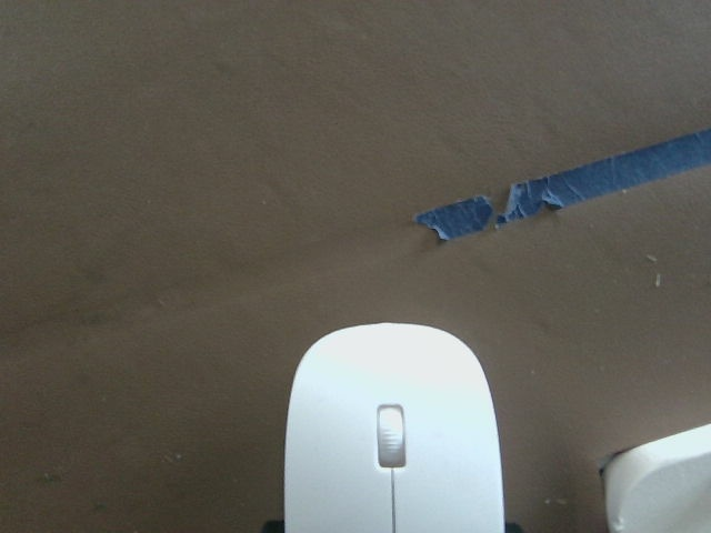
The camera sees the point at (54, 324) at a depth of 0.157 metres.
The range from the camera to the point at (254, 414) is 0.156 metres.
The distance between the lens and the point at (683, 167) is 0.148 metres.
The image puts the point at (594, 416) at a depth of 0.152 metres.
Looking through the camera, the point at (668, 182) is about 0.148 metres away.
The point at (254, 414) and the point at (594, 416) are 0.101 metres apart.
